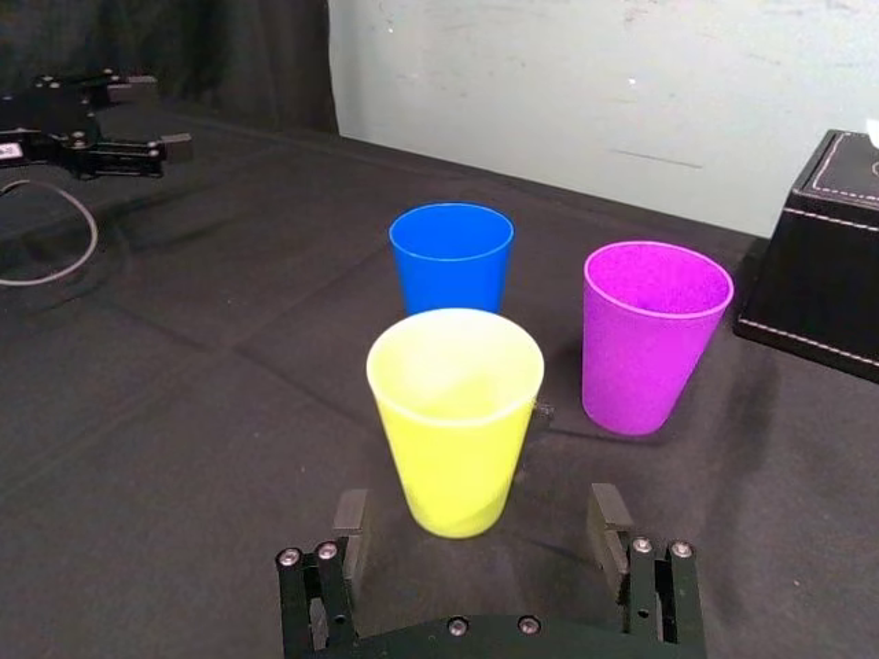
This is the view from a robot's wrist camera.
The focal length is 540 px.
<question>Depth reading at the purple cup at (x=657, y=298)? (in cm) Reply in plain English.</question>
<answer>About 27.7 centimeters from the camera.</answer>
<question>Tell me how wide the purple cup at (x=657, y=298) is. (in cm) Reply in plain English.</question>
<answer>Close to 5.3 centimeters.</answer>
<question>Width of the yellow-green cup at (x=453, y=374) please. (in cm) Reply in plain English.</question>
<answer>I'd say 5.6 centimeters.</answer>
<question>please estimate depth for the black tissue box
(in cm) Reply in plain English.</question>
<answer>About 30.1 centimeters from the camera.</answer>
<question>What is the true length of the yellow-green cup at (x=453, y=374), not its size in pixels? (in cm) Reply in plain English.</question>
<answer>Maybe 8.8 centimeters.</answer>
